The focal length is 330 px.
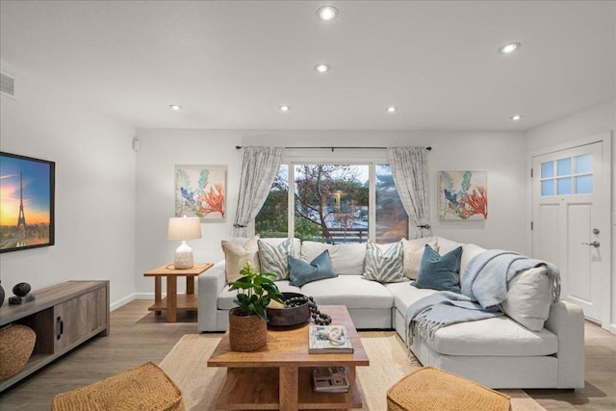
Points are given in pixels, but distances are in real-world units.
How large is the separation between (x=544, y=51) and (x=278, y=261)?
9.97 ft

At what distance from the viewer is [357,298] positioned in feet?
11.0

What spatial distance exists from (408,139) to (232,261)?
115 inches

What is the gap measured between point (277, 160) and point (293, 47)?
2342 mm

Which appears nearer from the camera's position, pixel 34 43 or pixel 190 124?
pixel 34 43

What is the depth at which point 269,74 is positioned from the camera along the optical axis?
2.80 meters

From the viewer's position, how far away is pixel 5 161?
8.54 feet

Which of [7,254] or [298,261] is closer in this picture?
[7,254]

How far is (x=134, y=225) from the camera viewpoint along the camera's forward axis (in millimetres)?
4602

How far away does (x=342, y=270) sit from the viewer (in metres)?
4.03

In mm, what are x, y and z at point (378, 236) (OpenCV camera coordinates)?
(1010, 440, 4758)

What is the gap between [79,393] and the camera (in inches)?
59.7

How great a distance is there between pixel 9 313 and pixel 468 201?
495 centimetres

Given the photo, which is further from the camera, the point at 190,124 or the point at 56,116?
the point at 190,124

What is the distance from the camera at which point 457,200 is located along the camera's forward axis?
15.3 ft

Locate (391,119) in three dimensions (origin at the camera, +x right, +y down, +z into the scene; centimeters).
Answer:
(104, -107, 415)

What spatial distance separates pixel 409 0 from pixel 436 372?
2.01 m

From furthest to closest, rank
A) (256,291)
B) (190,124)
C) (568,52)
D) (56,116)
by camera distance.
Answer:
(190,124), (56,116), (568,52), (256,291)

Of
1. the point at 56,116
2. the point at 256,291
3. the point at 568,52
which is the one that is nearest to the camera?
the point at 256,291

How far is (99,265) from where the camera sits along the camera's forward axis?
3830 millimetres

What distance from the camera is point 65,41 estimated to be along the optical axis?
2283mm

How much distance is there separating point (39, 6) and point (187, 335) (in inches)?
111

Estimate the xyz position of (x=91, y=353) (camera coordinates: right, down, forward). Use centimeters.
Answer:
(-187, 128, 288)
